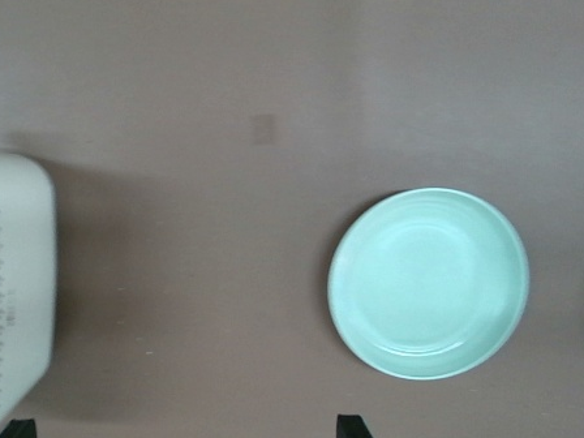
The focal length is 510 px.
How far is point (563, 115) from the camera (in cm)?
50.6
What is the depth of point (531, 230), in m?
0.523
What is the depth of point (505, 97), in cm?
50.5
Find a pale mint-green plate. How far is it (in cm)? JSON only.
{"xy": [428, 278], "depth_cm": 52.6}
